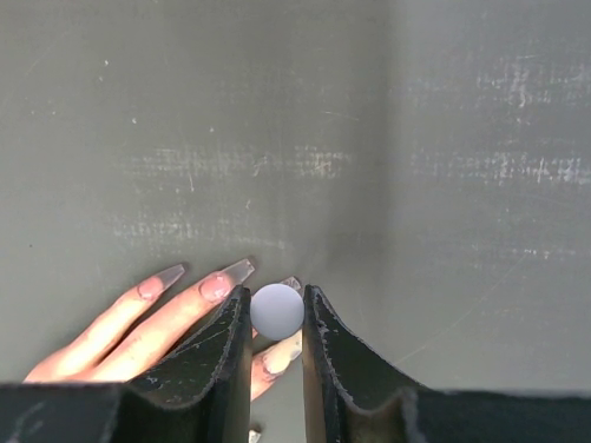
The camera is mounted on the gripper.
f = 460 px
| depth of point (470, 43) | 144 mm |
| spatial distance point (35, 204) to point (282, 121) | 120 mm |
| camera range to point (35, 204) | 202 mm |
| point (262, 361) depth value | 182 mm |
| direct distance point (385, 4)–point (470, 43) | 29 mm |
| real distance point (257, 323) to point (262, 361) | 63 mm |
| point (385, 4) depth (from camera) | 147 mm |
